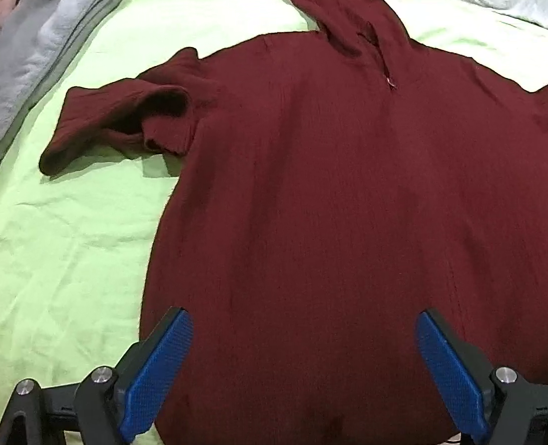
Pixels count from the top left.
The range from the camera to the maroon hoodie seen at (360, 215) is 9.5 inches.
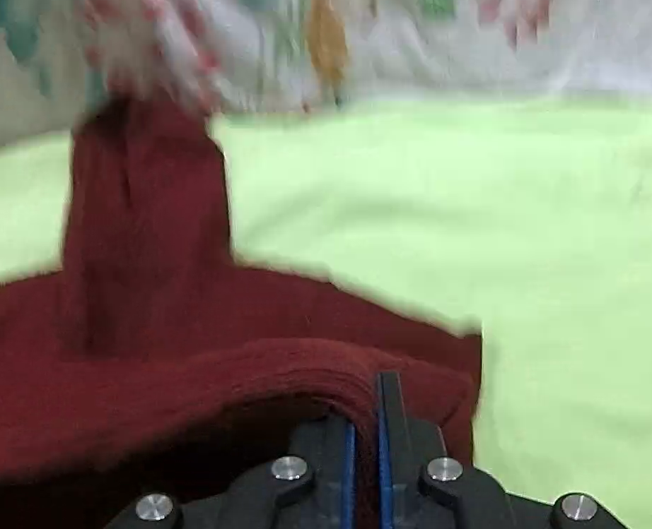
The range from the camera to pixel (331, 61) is 19.9 inches.
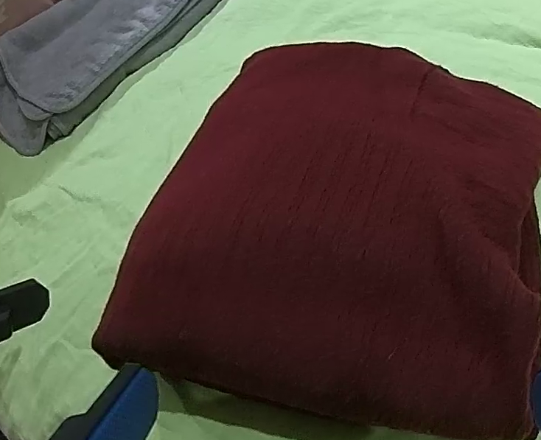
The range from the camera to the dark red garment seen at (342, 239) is 8.2 inches.
